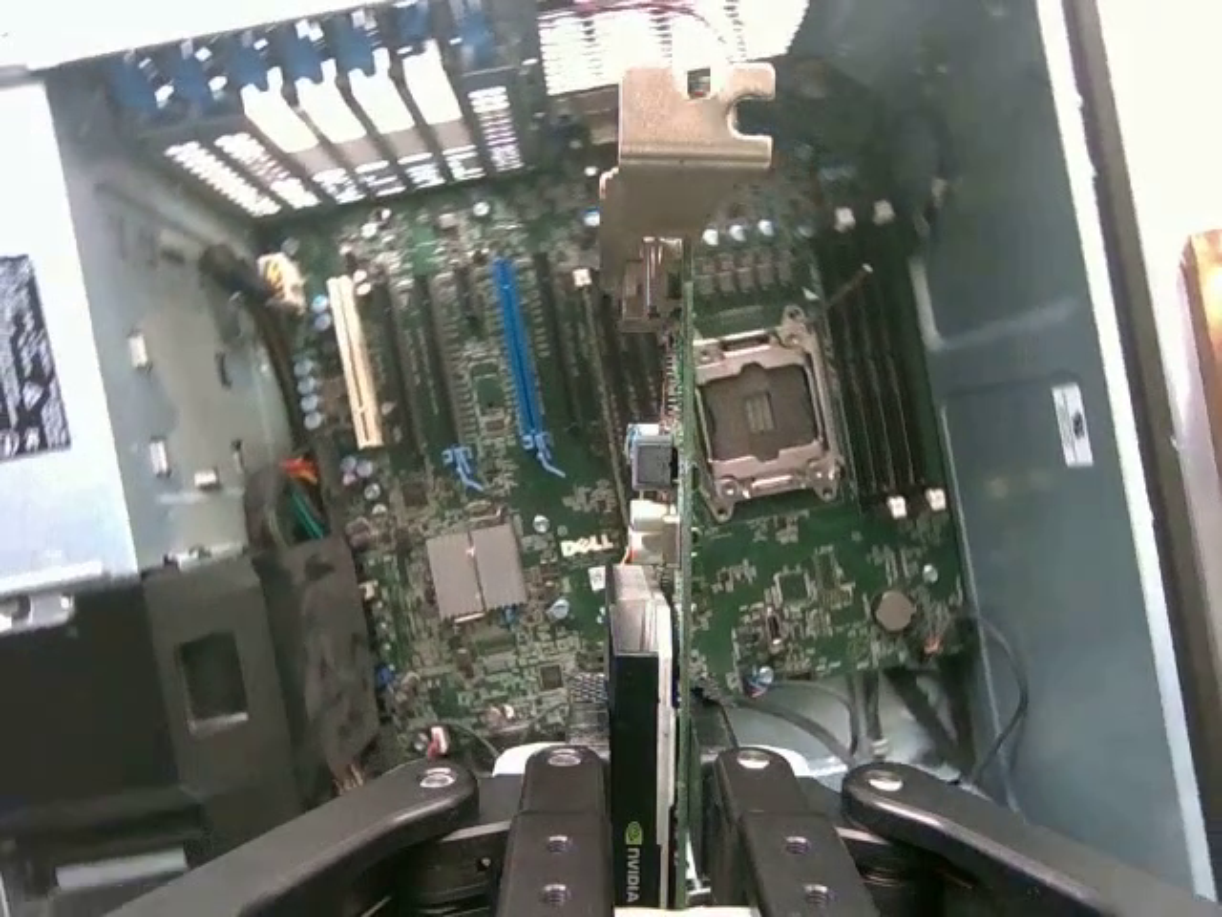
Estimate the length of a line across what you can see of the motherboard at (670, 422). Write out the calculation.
True span: about 31.0 cm
Endpoints: (327, 486), (924, 375)
Apparent span = sqrt((924 - 327)^2 + (486 - 375)^2) = 607 px
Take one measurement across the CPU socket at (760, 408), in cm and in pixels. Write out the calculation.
True span: about 8.3 cm
Endpoints: (747, 333), (776, 493)
Apparent span = sqrt((776 - 747)^2 + (493 - 333)^2) = 163 px
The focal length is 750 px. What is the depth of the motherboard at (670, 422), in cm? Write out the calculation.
Depth = focal length * true span / apparent span = 750 * 31.0 / 607 = 38.3 cm
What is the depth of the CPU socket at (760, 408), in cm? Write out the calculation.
Depth = focal length * true span / apparent span = 750 * 8.3 / 163 = 38.2 cm
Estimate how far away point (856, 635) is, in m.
0.393
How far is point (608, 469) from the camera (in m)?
0.388
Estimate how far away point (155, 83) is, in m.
0.265
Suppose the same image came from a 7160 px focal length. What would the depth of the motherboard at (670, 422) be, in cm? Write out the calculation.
Depth = focal length * true span / apparent span = 7160 * 31.0 / 607 = 365.7 cm
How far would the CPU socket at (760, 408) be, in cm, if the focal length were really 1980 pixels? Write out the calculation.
Depth = focal length * true span / apparent span = 1980 * 8.3 / 163 = 100.8 cm
